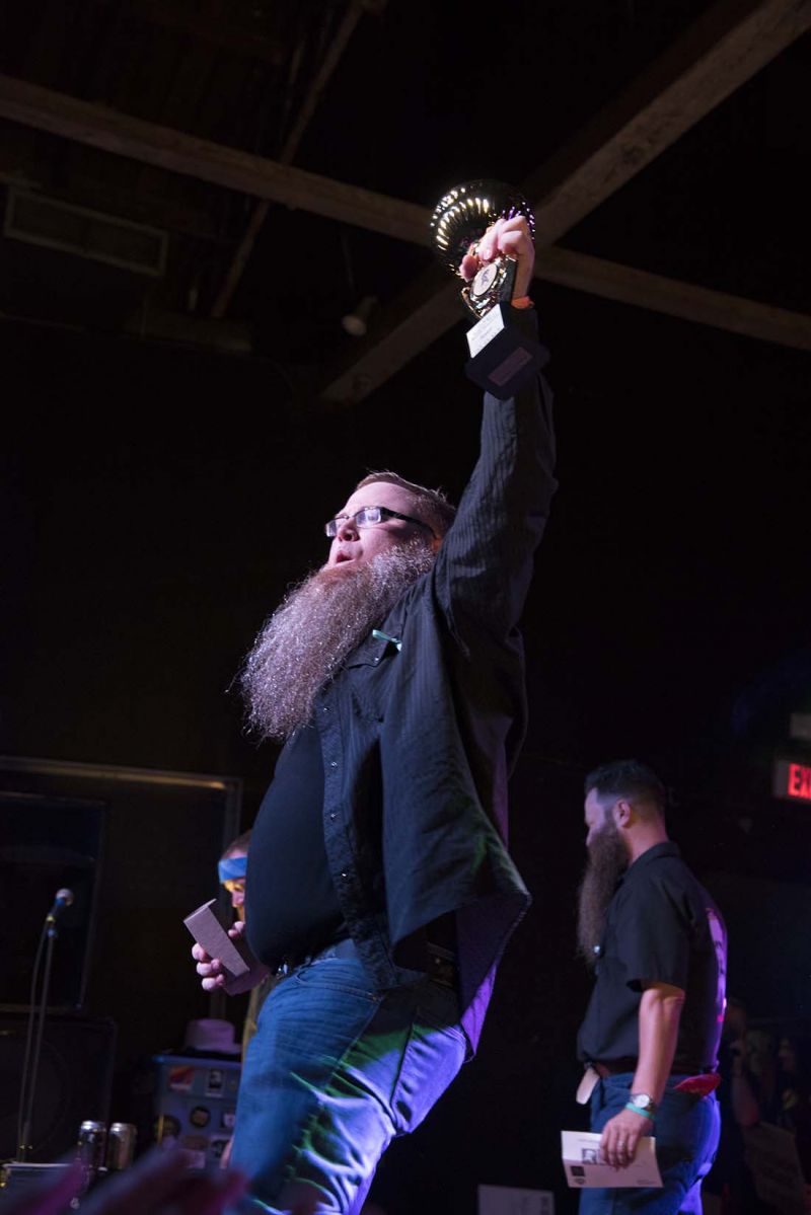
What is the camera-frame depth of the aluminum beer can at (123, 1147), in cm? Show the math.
Opposite edges: (121, 1122), (119, 1172)
True span across the line of sight: about 22.2 cm
Apparent span = sqrt((121 - 119)^2 + (1172 - 1122)^2) = 50 px
Focal length: about 1210 px
Depth = focal length * true span / apparent span = 1210 * 22.2 / 50 = 537.2 cm
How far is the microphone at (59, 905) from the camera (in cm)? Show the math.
Opposite edges: (68, 888), (54, 922)
True span across the line of sight: about 17.9 cm
Apparent span = sqrt((68 - 54)^2 + (922 - 888)^2) = 37 px
Depth = focal length * true span / apparent span = 1210 * 17.9 / 37 = 585.4 cm
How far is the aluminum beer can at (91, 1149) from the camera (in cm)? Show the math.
Opposite edges: (97, 1121), (93, 1172)
True span across the line of sight: about 22.1 cm
Apparent span = sqrt((97 - 93)^2 + (1172 - 1121)^2) = 51 px
Depth = focal length * true span / apparent span = 1210 * 22.1 / 51 = 524.3 cm
